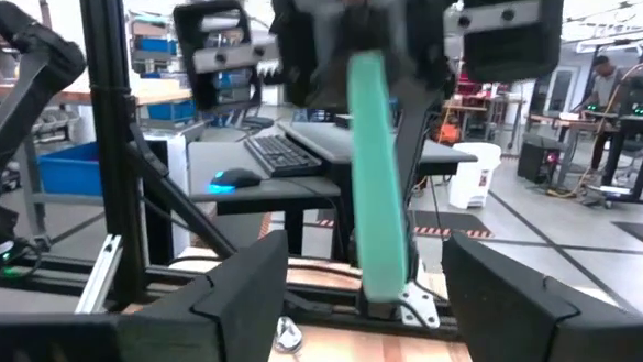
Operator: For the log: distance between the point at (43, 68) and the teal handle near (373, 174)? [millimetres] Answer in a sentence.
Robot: The actual distance between the point at (43, 68) and the teal handle near (373, 174) is close to 598 millimeters.
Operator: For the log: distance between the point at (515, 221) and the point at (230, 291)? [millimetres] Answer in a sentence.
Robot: The actual distance between the point at (515, 221) and the point at (230, 291) is close to 3661 millimeters.
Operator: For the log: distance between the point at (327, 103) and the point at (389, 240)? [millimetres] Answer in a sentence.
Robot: The actual distance between the point at (327, 103) and the point at (389, 240) is close to 69 millimeters.
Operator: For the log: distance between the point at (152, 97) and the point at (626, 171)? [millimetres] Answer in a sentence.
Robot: The actual distance between the point at (152, 97) and the point at (626, 171) is close to 4646 millimeters.
